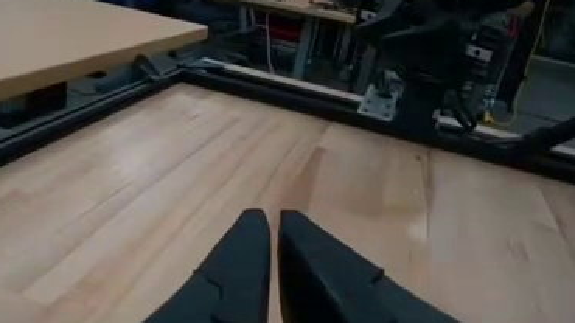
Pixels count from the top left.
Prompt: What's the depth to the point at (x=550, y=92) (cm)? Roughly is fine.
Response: About 433 centimetres.

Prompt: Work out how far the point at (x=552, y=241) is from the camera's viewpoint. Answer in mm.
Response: About 536 millimetres.

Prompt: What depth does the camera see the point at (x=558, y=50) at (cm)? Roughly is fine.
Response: About 485 centimetres.

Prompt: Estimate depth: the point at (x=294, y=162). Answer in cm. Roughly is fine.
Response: About 59 centimetres.

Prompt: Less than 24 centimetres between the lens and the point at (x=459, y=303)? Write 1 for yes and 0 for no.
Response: 0

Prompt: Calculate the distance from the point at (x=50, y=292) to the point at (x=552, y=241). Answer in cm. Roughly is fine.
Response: About 47 centimetres.

